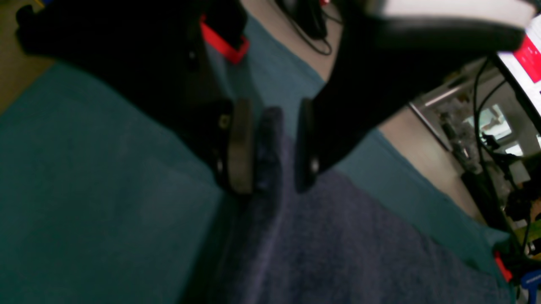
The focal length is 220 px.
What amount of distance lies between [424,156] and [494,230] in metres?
0.182

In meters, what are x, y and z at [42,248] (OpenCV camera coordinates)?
(-0.067, 0.029, 0.065)

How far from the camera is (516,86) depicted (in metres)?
0.477

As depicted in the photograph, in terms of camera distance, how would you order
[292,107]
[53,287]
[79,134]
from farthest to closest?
[292,107] → [79,134] → [53,287]

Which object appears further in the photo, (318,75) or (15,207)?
(318,75)

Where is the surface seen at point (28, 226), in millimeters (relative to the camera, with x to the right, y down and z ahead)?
(-72, 22, 65)

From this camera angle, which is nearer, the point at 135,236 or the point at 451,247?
the point at 135,236

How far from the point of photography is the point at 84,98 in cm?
9.4

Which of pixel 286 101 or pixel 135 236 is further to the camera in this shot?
pixel 286 101

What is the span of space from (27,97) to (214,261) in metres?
0.094

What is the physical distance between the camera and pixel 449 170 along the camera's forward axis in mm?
503

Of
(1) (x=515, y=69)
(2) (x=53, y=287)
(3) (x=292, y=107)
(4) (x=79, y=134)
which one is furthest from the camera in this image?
(1) (x=515, y=69)

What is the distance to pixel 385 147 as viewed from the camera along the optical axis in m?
0.311

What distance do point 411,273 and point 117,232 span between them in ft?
0.694

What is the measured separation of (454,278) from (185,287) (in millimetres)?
280

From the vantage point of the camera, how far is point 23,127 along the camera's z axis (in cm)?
7.6

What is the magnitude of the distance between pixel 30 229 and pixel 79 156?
2.8 cm

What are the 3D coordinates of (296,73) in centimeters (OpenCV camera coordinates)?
(2.9, -8.4, 23.5)

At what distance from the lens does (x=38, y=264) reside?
0.062 metres

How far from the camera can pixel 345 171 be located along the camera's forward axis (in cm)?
21.0

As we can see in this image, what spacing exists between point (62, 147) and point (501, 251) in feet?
2.047

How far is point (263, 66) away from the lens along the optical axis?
197mm

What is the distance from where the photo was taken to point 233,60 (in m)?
0.167
